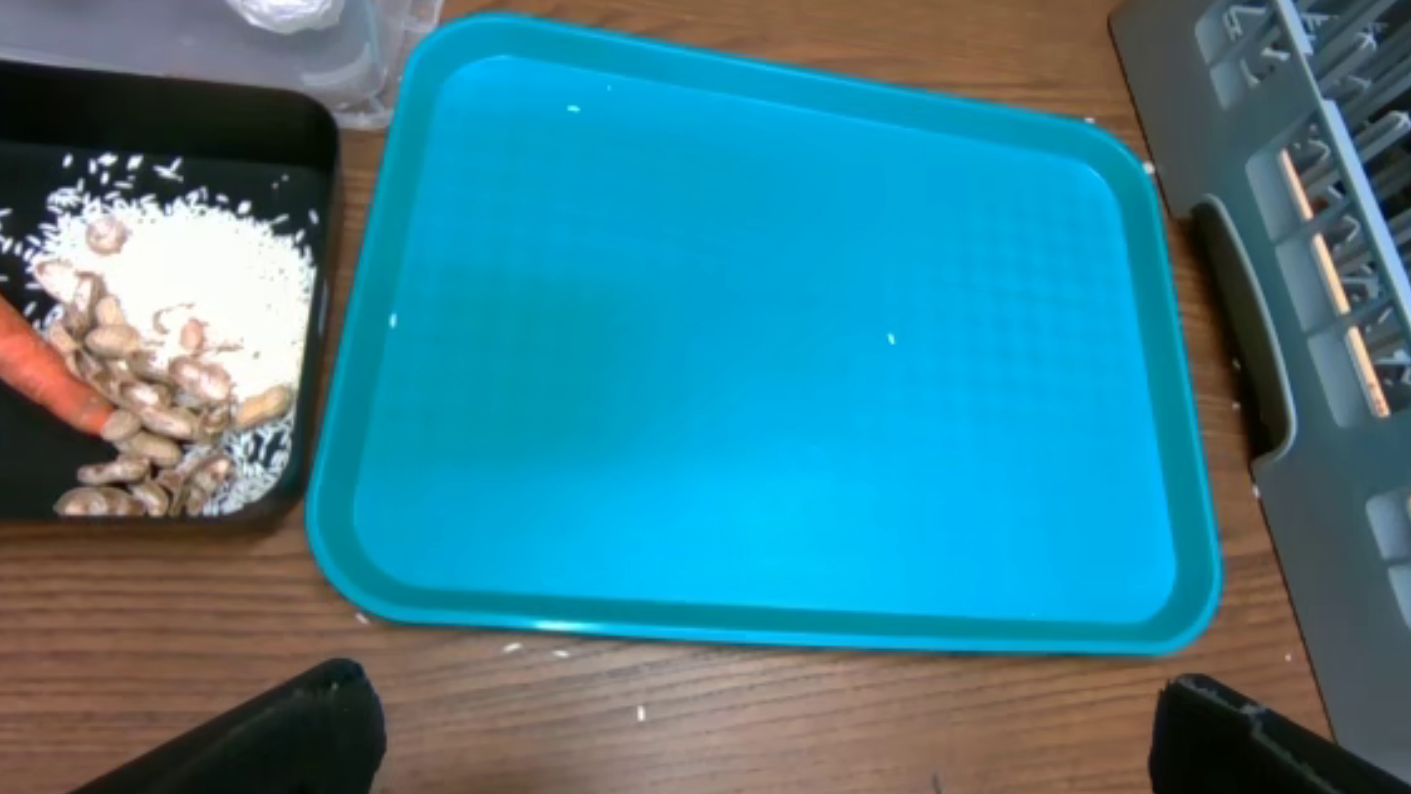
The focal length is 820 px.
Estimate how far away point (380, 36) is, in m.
0.391
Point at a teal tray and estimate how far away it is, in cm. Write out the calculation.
Position in the image: (761, 385)
Endpoints: (349, 312), (1186, 365)
Size in pixels = √((1186 - 349)² + (365 - 312)²) = 839 px
Real size ≈ 41.0 cm
Distance = focal length · real size / size in pixels = 820 · 41.0 / 839 = 40.1 cm
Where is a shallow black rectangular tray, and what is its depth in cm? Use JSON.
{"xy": [249, 136], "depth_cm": 35.3}
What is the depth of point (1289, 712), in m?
0.395
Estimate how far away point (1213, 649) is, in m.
0.398
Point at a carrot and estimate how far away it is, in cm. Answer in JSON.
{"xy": [3, 342], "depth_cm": 30.1}
